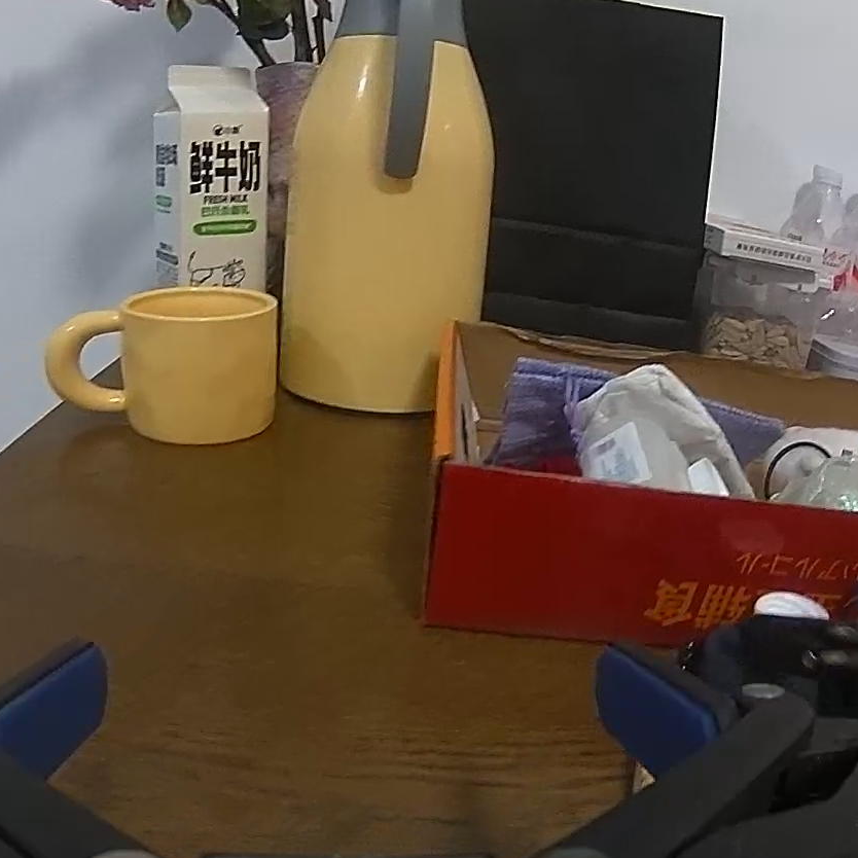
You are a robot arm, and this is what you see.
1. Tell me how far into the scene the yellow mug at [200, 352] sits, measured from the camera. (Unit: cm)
The camera is 41.8 centimetres from the yellow mug at [200, 352].
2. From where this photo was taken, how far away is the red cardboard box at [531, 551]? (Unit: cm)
That's 26.7 centimetres.
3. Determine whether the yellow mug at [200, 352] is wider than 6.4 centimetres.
yes
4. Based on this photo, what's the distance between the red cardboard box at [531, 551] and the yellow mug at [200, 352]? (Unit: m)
It's about 0.230 metres.
